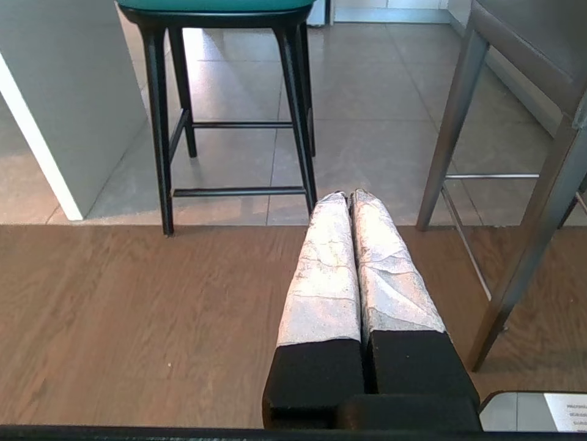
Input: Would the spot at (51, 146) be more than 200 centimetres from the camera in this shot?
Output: No.
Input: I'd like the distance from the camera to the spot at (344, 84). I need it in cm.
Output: The spot at (344, 84) sits about 181.5 centimetres away.
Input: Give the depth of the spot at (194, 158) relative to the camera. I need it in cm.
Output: The depth is 137.6 centimetres.
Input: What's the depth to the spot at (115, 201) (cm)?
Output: Looks like 120.7 centimetres.
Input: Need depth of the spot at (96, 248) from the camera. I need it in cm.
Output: Looks like 106.3 centimetres.
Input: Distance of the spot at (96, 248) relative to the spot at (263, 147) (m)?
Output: About 0.637 metres.
